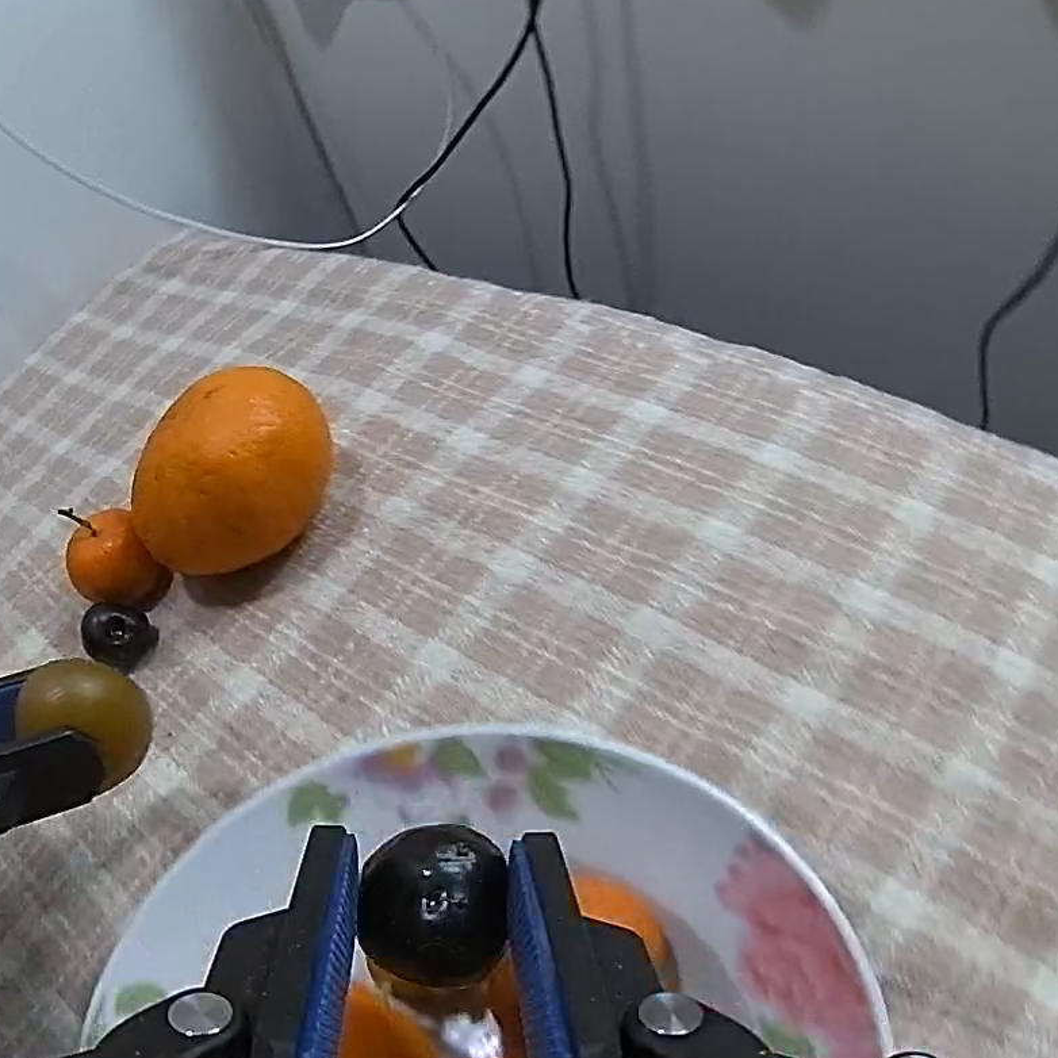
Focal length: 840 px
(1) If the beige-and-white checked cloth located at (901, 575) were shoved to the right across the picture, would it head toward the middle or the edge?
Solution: The edge.
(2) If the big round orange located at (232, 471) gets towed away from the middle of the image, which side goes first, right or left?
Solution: Left.
